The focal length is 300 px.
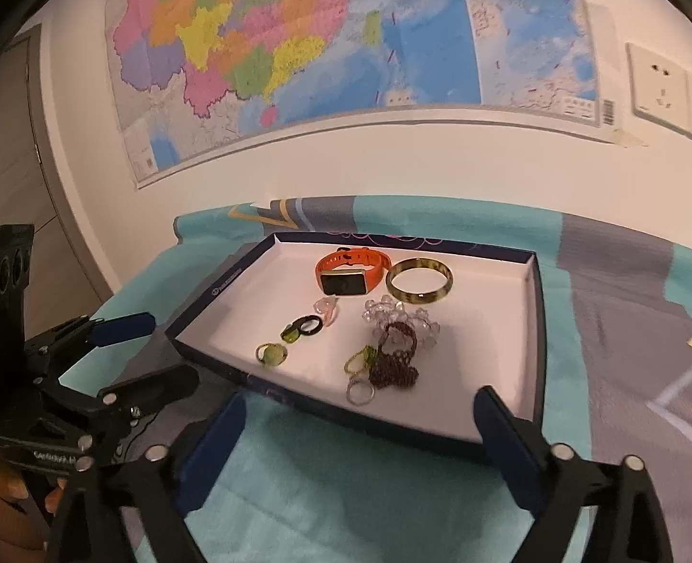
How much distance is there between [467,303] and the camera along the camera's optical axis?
0.234m

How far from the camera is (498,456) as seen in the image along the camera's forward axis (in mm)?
76

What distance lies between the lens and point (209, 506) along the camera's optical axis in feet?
0.424

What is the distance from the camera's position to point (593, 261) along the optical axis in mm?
246

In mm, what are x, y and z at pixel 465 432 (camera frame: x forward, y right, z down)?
(146, 70, 88)

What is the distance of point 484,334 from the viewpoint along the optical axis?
0.203 m

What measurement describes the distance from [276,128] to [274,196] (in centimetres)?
11.1

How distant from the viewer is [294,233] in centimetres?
35.0

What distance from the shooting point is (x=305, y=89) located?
31.8 cm

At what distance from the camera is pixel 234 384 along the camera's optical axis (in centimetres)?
21.2

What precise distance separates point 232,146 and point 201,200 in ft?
0.527

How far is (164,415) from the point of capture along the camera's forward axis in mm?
195

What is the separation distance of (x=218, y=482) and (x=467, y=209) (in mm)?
349

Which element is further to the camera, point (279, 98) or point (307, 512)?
point (279, 98)

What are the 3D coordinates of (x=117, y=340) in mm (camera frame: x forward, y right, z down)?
(168, -172, 38)

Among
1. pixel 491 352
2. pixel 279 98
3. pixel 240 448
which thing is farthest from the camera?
pixel 279 98

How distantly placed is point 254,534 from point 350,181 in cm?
38.2

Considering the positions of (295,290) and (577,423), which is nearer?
(577,423)

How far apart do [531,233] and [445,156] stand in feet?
0.425

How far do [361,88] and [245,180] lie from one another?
9.76 inches

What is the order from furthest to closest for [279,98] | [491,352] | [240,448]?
[279,98]
[491,352]
[240,448]

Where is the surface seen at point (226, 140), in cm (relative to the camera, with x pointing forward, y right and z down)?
(41.6, -19.6, -23.7)

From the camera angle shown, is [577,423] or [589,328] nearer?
[577,423]
